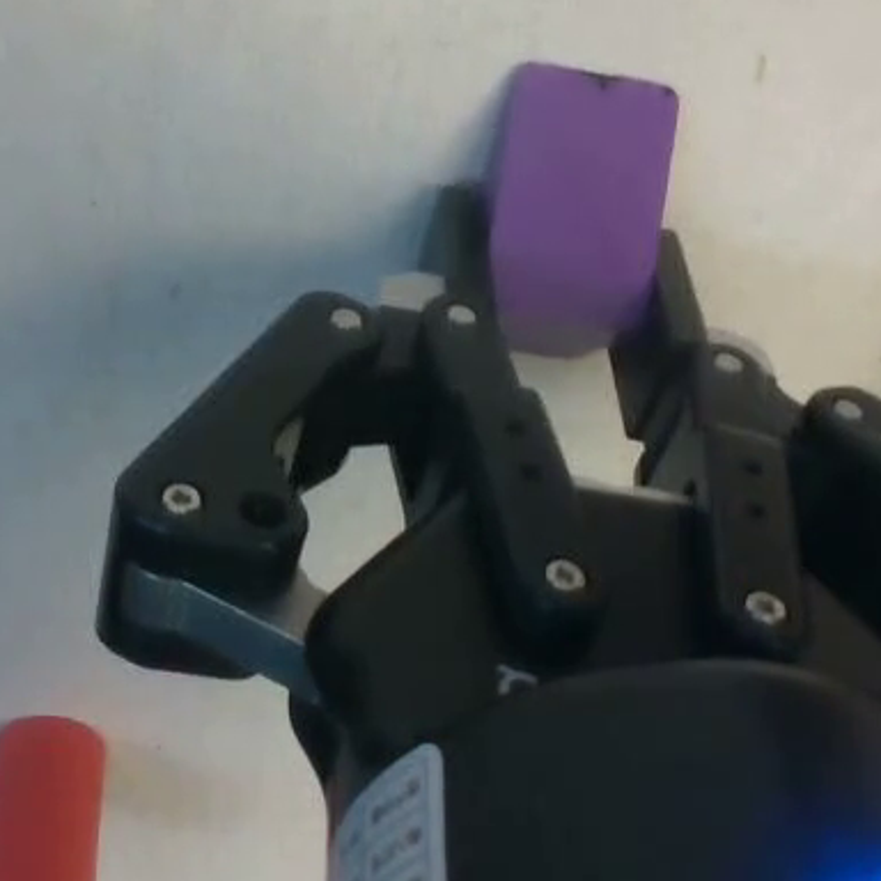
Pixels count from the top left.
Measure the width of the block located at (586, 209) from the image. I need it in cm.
2.9 cm

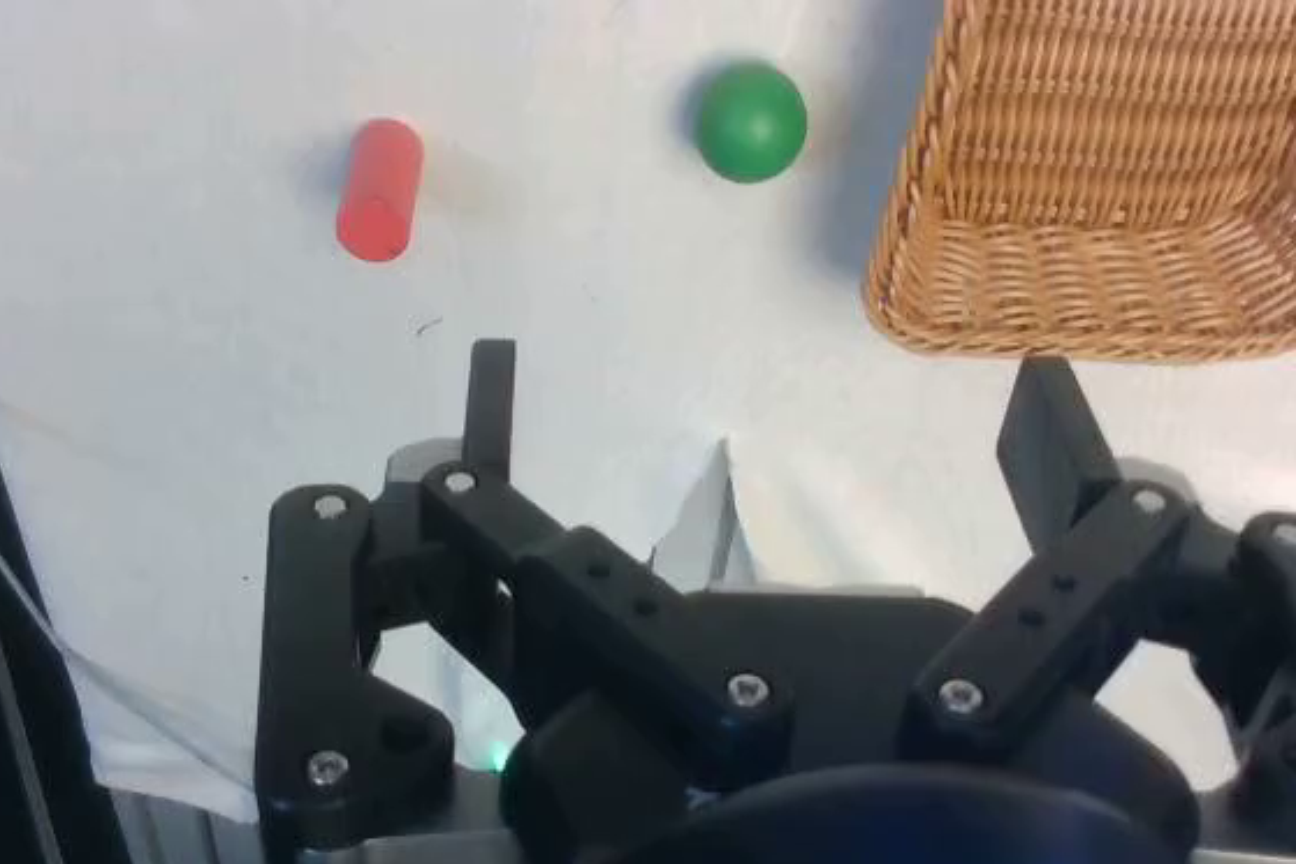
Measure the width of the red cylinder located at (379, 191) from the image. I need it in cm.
2.9 cm

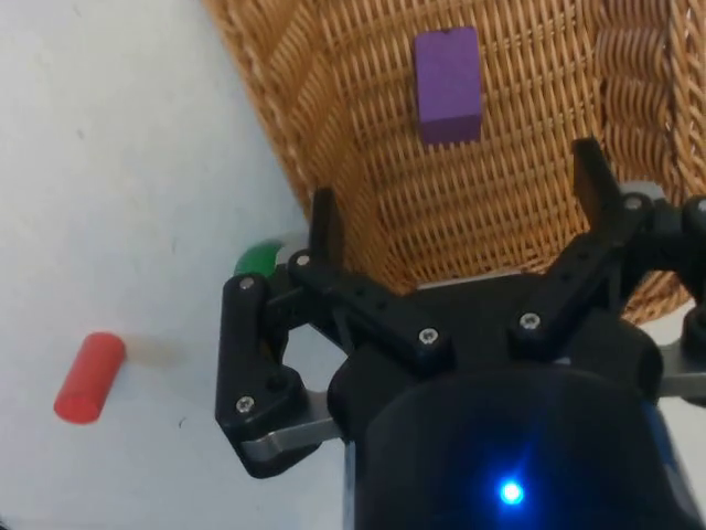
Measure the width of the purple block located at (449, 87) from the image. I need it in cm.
3.1 cm

